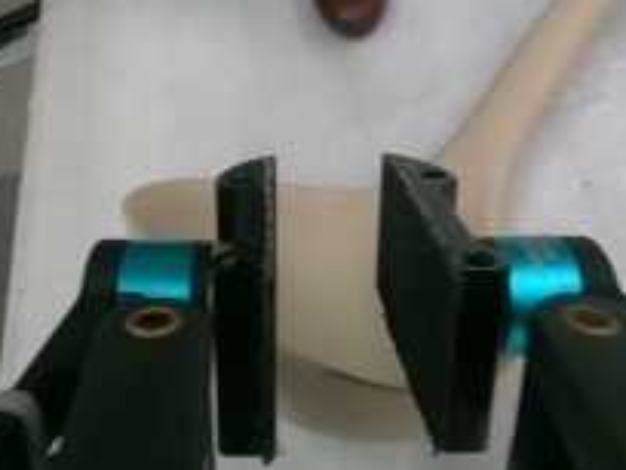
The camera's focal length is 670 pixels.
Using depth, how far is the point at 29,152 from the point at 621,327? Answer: 22.2 centimetres.
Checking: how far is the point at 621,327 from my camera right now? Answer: 6.7 centimetres.
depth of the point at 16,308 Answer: 20.5 centimetres.
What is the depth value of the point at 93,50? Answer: 25.3 centimetres.
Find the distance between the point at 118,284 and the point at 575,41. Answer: 14.9 centimetres.
